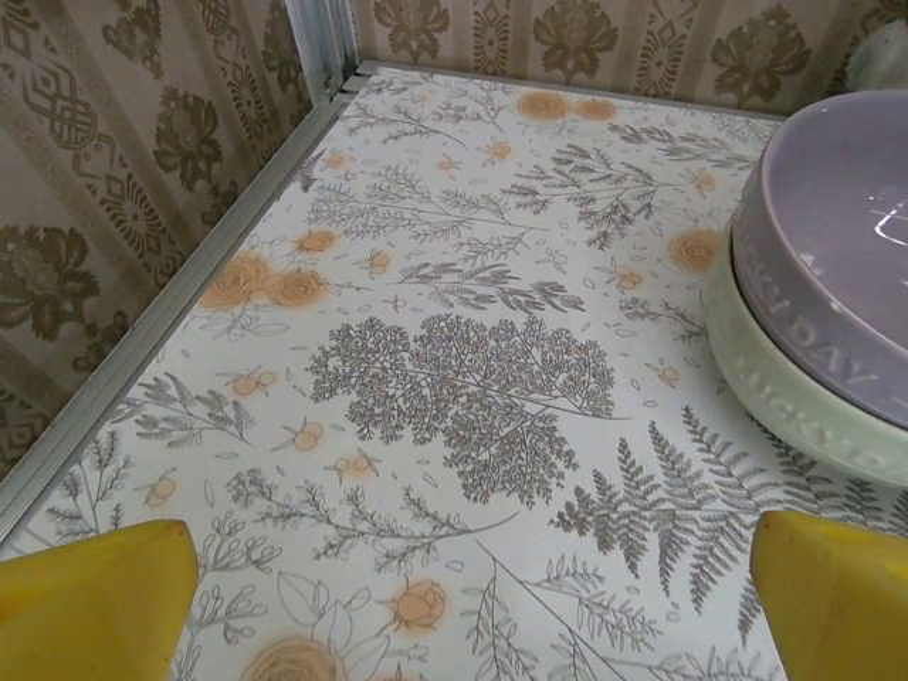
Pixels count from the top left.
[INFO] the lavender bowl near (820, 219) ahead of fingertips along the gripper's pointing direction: 174 millimeters
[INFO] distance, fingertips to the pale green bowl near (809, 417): 168 millimeters
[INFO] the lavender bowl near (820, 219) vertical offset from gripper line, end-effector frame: up by 14 millimeters
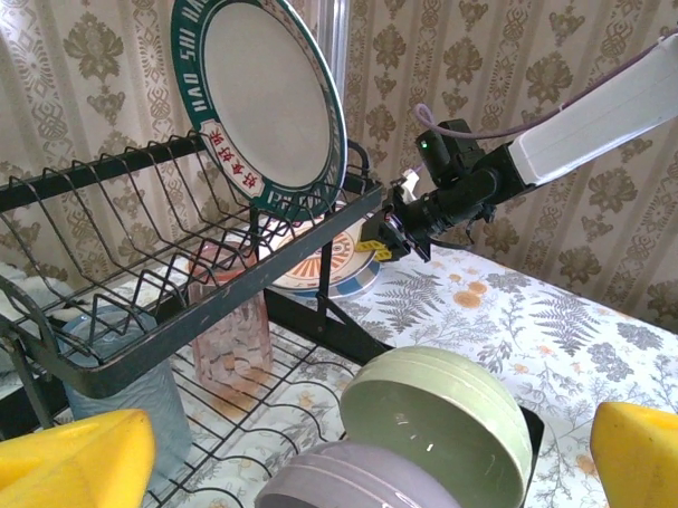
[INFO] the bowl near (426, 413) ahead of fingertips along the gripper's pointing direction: 210 millimeters
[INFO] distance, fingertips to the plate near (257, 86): 334 millimeters
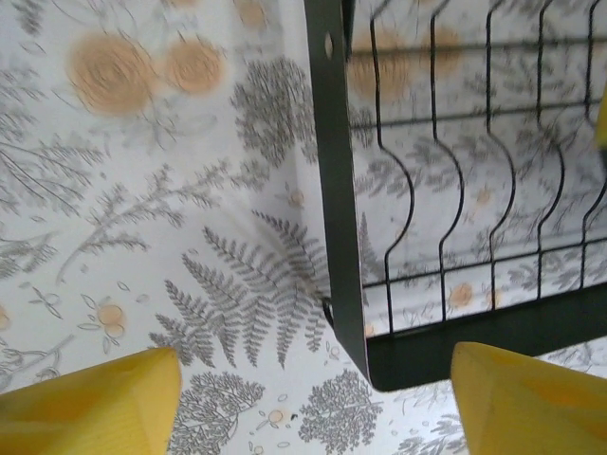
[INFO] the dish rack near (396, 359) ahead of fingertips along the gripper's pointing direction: 83 millimeters
